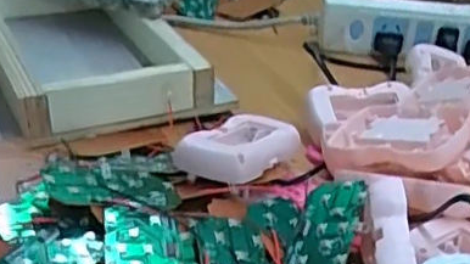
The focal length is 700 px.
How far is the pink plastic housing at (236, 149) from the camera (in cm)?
44.7
